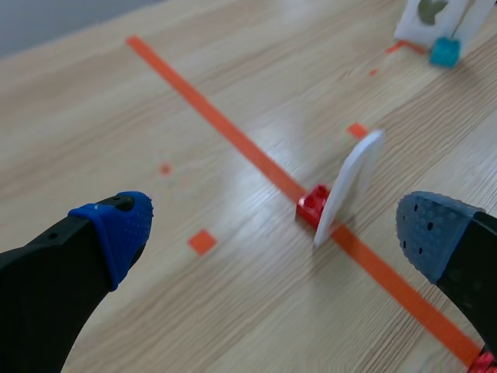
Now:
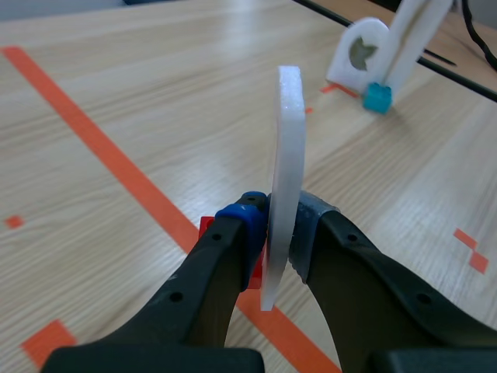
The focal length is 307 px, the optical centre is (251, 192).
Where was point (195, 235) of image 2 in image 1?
[285, 178]
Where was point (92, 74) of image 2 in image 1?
[193, 54]
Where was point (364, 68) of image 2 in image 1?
[433, 23]
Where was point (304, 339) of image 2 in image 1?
[366, 249]
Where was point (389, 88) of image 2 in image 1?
[457, 42]
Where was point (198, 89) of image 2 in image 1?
[277, 59]
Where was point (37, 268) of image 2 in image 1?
[186, 198]
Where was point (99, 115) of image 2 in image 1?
[204, 88]
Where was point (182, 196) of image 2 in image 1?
[273, 150]
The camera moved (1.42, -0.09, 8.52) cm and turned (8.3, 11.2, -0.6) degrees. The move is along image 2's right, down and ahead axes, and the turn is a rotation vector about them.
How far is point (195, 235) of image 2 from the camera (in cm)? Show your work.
In image 1: (285, 178)
Lens distortion: small
With the camera's turn undone = (285, 178) rotated by (-8.3, -11.2, 0.6) degrees = (225, 223)
Parallax in x = 225 − 195 = 30 px
Pixels from centre = 225 − 251 = -26 px
Depth = (focal length × move right − pixels from centre × move ahead) ÷ parallax = (307 × 1.42 − (-26) × 8.52) ÷ 30 = (435.94 − (-221.52)) ÷ 30 = 657.46 ÷ 30 = 21.9 cm
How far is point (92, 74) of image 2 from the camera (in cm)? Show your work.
In image 1: (193, 54)
Lens distortion: small
With the camera's turn undone = (193, 54) rotated by (-8.3, -11.2, 0.6) degrees = (134, 98)
Parallax in x = 134 − 92 = 42 px
Pixels from centre = 134 − 251 = -117 px
Depth = (focal length × move right − pixels from centre × move ahead) ÷ parallax = (307 × 1.42 − (-117) × 8.52) ÷ 42 = (435.94 − (-996.84)) ÷ 42 = 1432.78 ÷ 42 = 34.1 cm
